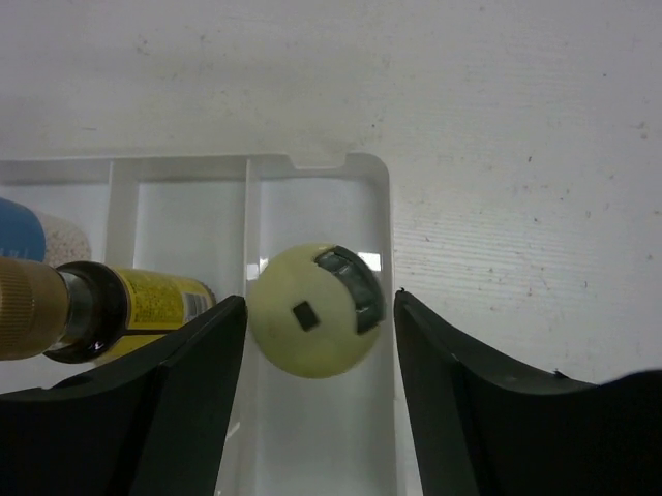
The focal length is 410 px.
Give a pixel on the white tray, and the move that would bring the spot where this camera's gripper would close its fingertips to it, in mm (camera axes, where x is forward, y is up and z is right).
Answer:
(208, 164), offset (97, 72, -71)

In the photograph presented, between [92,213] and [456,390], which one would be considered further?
[92,213]

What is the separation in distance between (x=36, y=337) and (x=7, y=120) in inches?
9.46

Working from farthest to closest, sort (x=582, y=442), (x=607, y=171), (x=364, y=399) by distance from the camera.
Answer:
(x=607, y=171), (x=364, y=399), (x=582, y=442)

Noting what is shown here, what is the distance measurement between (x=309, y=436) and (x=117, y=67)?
0.897ft

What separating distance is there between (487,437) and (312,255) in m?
0.09

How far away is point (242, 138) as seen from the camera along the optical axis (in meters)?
0.27

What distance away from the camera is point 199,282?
0.24 meters

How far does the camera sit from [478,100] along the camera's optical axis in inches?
10.52

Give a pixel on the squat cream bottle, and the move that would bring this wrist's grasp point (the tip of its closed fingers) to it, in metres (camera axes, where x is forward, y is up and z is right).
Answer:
(316,323), offset (-0.013, -0.005, -0.001)

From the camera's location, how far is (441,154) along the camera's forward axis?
262 mm

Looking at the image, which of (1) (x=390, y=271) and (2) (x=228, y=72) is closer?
(1) (x=390, y=271)

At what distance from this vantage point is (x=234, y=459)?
0.23 meters

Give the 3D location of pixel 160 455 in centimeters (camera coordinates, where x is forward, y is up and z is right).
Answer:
(7.6, -3.9, -3.3)

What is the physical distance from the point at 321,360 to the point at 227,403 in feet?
0.11

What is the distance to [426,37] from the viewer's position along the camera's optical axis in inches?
10.82

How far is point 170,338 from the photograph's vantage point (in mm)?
101

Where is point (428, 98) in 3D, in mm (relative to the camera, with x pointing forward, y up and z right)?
(268, 101, 63)

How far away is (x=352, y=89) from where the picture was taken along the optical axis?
27.0cm
